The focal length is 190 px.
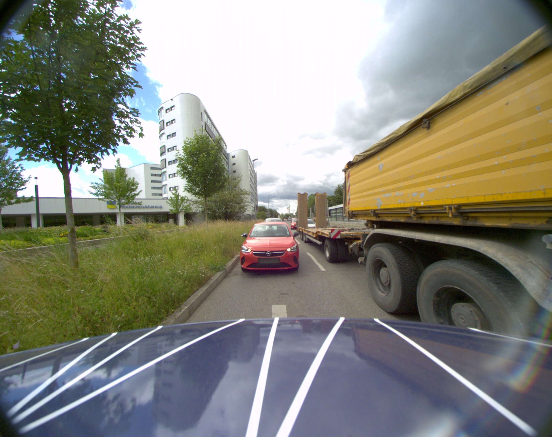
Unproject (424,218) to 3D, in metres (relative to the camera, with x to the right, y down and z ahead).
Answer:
(1.60, -0.03, 2.09)

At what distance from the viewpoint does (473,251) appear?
201 cm

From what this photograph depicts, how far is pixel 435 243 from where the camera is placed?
8.09 feet

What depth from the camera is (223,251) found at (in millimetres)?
7442

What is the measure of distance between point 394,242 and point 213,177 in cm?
1151

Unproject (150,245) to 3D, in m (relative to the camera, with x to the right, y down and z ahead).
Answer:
(-4.55, 0.90, 6.95)

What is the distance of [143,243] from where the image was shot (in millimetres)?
7376

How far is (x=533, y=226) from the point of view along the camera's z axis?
1.18m

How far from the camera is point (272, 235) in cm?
841

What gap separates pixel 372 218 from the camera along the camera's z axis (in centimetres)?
310

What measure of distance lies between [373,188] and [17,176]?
886 inches

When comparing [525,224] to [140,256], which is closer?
[525,224]

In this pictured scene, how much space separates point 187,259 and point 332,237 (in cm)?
477

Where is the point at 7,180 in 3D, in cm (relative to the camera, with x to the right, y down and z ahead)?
(-1878, -280, 1352)

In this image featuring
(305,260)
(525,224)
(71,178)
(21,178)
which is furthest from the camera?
(21,178)

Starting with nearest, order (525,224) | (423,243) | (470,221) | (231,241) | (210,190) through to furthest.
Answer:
(525,224) → (470,221) → (423,243) → (231,241) → (210,190)

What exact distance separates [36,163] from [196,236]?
4.53 meters

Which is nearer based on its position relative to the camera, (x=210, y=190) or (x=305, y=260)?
(x=305, y=260)

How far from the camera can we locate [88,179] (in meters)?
4.25

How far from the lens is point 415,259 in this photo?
2.84m

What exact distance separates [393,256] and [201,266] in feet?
15.6

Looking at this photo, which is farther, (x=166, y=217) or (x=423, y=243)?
(x=166, y=217)

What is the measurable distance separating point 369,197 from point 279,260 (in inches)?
116
